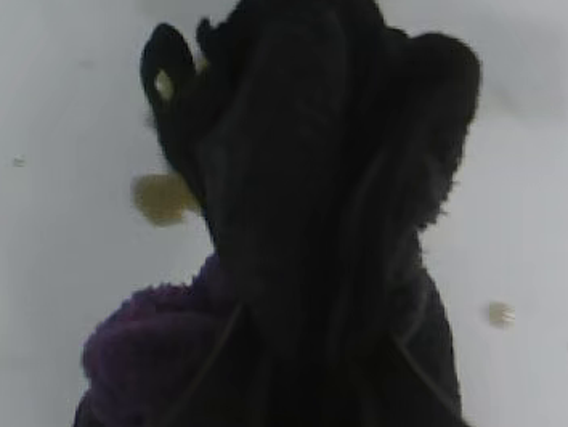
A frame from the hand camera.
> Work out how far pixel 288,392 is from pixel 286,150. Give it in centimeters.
3.1 cm
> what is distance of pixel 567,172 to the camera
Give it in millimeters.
209 mm
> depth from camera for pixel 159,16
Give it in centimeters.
23.4 cm
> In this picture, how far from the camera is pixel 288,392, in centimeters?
10.1 cm
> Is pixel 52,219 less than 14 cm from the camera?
no
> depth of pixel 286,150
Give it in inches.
4.2 in
